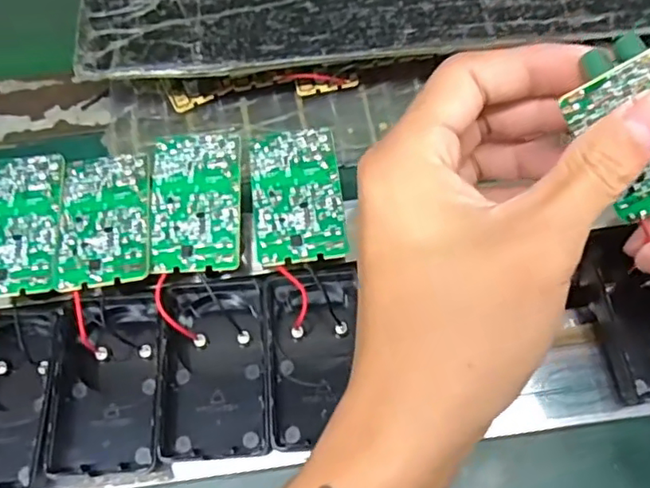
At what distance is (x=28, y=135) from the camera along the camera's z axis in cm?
35.9

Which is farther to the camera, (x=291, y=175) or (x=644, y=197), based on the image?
(x=291, y=175)

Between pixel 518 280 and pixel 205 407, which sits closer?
pixel 518 280

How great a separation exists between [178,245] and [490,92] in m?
0.13

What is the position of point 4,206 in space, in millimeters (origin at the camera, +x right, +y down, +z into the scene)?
(-134, -16, 247)

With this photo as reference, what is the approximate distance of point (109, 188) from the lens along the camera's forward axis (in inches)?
9.88

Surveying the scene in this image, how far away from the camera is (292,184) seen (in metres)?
0.25

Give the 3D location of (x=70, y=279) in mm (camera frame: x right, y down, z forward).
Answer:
(-99, 14, 230)

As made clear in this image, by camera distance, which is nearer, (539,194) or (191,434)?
(539,194)

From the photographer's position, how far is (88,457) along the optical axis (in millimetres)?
233

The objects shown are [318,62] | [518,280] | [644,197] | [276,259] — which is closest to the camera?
[518,280]

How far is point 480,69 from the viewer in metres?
0.19

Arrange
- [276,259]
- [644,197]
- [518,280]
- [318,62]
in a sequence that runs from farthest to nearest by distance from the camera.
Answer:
[318,62]
[276,259]
[644,197]
[518,280]

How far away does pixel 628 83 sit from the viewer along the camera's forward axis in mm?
172

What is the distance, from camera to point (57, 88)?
1.225 ft

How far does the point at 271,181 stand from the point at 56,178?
9.3 centimetres

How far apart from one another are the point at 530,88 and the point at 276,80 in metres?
0.18

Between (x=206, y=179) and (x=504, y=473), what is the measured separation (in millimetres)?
203

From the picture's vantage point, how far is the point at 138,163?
25.7 cm

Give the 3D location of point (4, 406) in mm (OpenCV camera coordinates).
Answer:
(-136, 69, 250)

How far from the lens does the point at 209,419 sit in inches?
9.41

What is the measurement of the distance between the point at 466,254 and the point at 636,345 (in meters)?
0.14

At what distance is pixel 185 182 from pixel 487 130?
124 millimetres
